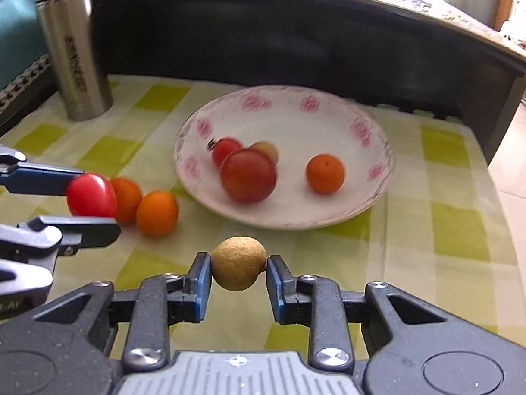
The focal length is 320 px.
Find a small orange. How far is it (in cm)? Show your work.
Location: (325, 173)
Edge pixels: (325, 153), (325, 195)
Size in pixels = 195 - 153 = 42 px
Actual size ~ 3.2 cm
Distance from the camera = focal length * actual size / size in pixels = 320 * 3.2 / 42 = 24.4 cm
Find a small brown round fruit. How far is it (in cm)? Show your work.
Location: (238, 263)
Edge pixels: (216, 281), (260, 243)
Size in pixels = sqrt((260 - 216)**2 + (281 - 243)**2) = 58 px
Actual size ~ 2.6 cm
Distance from the camera = focal length * actual size / size in pixels = 320 * 2.6 / 58 = 14.3 cm
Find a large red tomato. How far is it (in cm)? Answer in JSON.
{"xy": [248, 175], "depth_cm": 22.4}
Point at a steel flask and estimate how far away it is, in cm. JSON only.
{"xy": [73, 42], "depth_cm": 28.5}
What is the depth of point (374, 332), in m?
0.074
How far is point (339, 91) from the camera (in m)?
0.354
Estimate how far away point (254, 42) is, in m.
0.340
